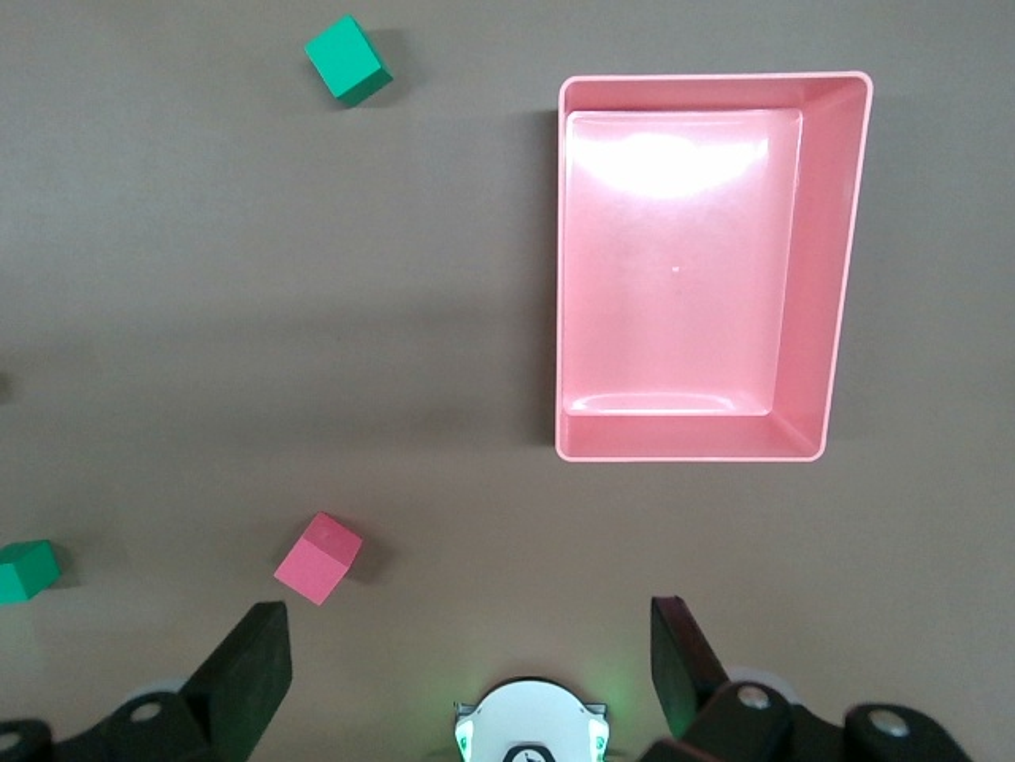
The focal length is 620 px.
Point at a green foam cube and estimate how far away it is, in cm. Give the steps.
Location: (346, 62)
Opposite edges: (323, 78), (372, 45)
Size in the image = sqrt((372 - 323)^2 + (78 - 45)^2) = 59 px
Actual size: about 5.0 cm
Depth = focal length * actual size / size in the image = 620 * 5.0 / 59 = 52.5 cm
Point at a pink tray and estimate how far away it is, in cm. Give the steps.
Location: (709, 189)
Opposite edges: (712, 459), (715, 76)
Size in the image = sqrt((715 - 712)^2 + (459 - 76)^2) = 383 px
Actual size: about 32.5 cm
Depth = focal length * actual size / size in the image = 620 * 32.5 / 383 = 52.6 cm
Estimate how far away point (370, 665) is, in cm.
75.4
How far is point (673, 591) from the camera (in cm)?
71.0
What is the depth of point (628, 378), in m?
0.639
